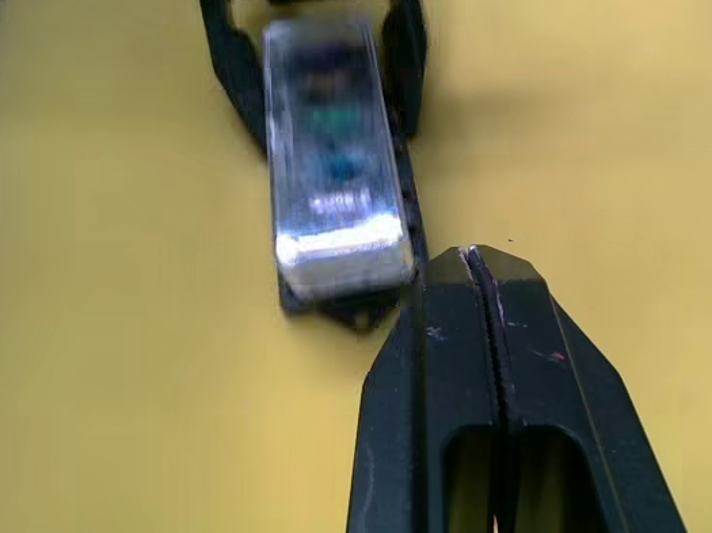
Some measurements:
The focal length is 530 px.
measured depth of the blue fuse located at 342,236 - 16 cm
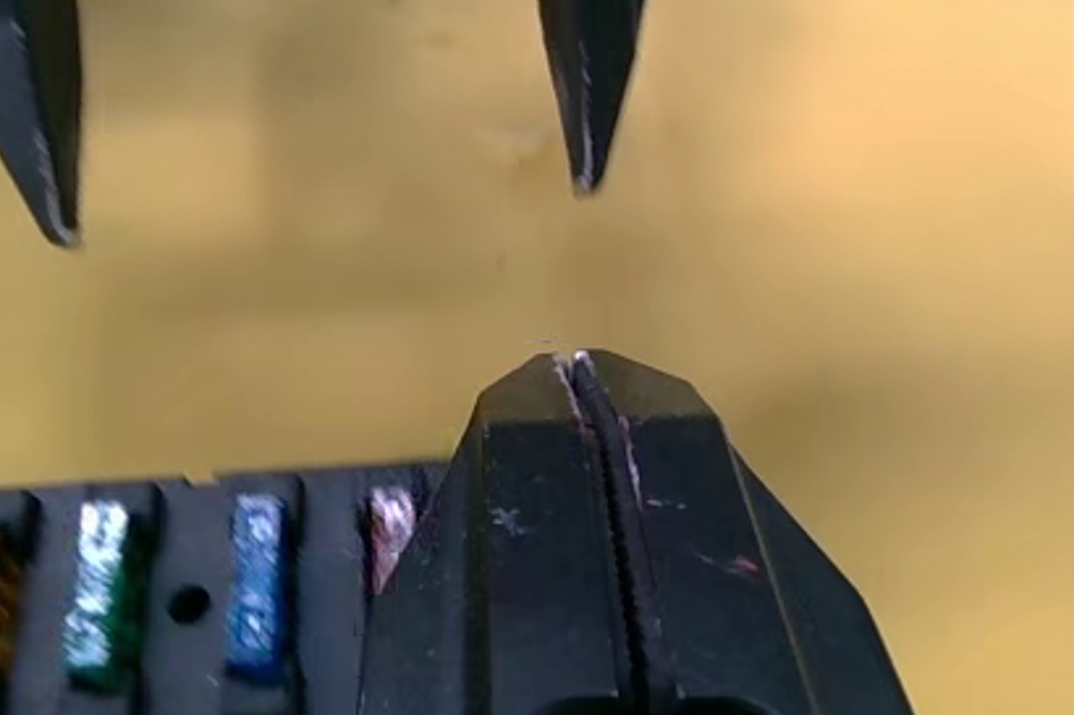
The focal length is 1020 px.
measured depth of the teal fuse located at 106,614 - 11 cm
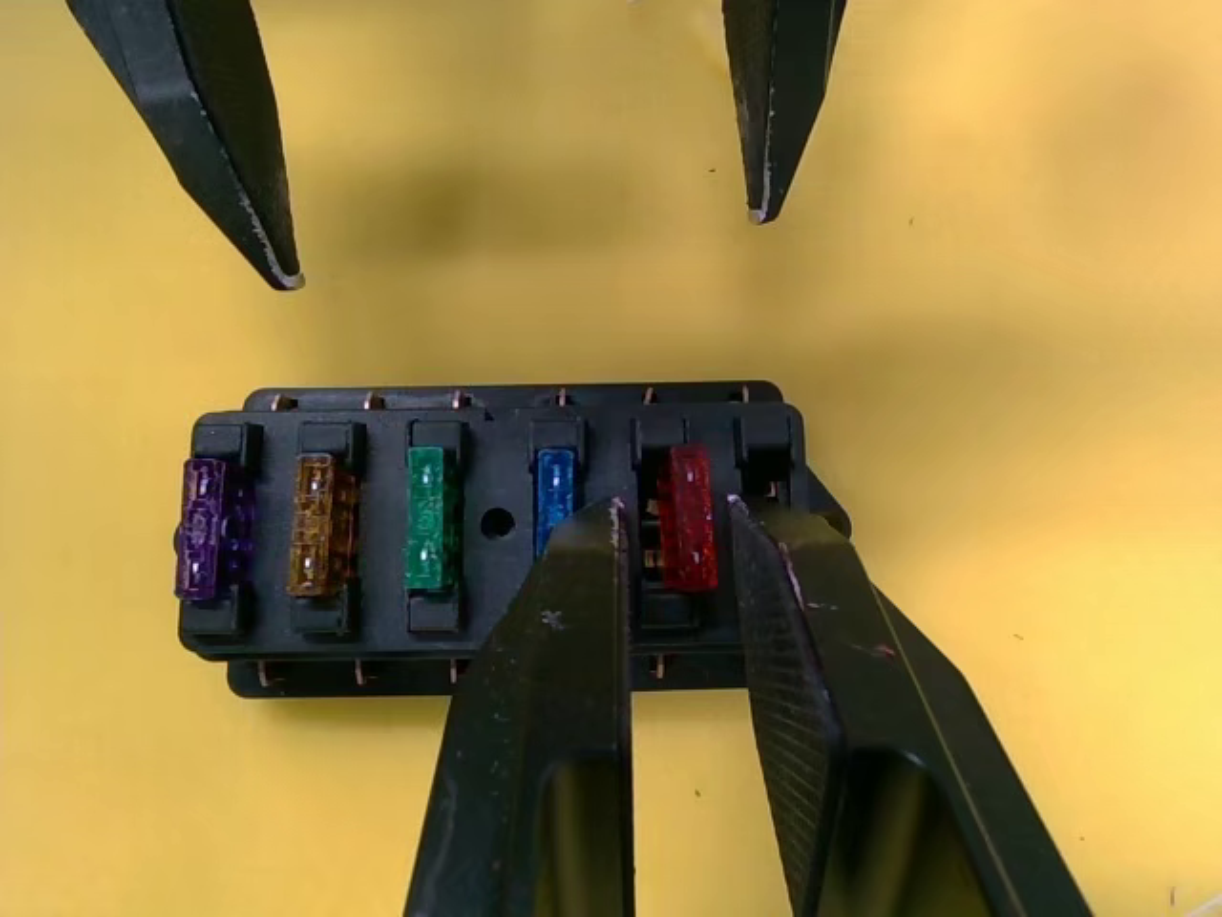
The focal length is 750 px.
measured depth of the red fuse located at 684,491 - 11 cm
